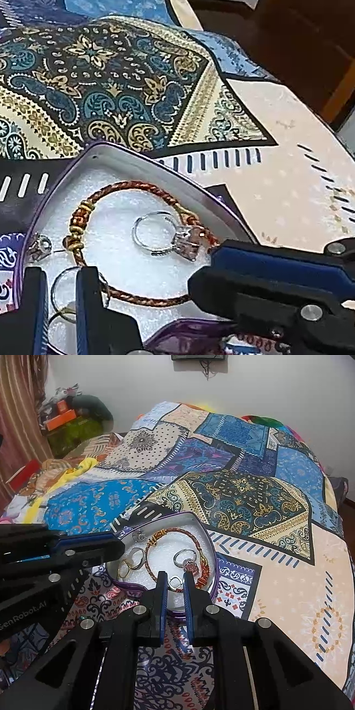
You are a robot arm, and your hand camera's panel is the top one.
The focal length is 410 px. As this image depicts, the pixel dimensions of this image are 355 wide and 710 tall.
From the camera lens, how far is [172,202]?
0.599ft

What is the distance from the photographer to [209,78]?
335 mm

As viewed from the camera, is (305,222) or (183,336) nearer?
(183,336)

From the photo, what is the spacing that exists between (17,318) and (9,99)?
148 millimetres

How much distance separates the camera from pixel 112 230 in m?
0.168

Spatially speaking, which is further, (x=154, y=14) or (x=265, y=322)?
(x=154, y=14)

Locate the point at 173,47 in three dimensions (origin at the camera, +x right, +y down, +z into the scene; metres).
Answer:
(0.000, -0.106, 0.329)

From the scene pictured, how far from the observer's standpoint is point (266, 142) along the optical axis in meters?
0.307

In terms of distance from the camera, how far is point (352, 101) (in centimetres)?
124.9

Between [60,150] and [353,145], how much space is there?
1273 millimetres

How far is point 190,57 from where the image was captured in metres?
0.329

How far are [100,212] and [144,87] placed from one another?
0.430 feet

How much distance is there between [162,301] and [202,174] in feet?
0.355

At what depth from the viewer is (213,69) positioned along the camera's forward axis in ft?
1.125

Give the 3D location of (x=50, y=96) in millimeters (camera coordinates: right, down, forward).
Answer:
(-71, -46, 222)

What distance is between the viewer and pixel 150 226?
0.177 metres

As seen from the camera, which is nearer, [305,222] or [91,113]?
[91,113]

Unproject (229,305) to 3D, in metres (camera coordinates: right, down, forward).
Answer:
(0.019, 0.043, 0.137)

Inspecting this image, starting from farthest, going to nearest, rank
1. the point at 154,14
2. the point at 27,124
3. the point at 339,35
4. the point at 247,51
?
the point at 247,51, the point at 339,35, the point at 154,14, the point at 27,124

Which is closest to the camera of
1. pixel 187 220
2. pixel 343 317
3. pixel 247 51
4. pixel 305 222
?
pixel 343 317

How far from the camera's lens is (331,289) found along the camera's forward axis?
13.4 cm

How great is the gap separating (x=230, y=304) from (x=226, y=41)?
32.7 centimetres

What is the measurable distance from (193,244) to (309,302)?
6.7 centimetres
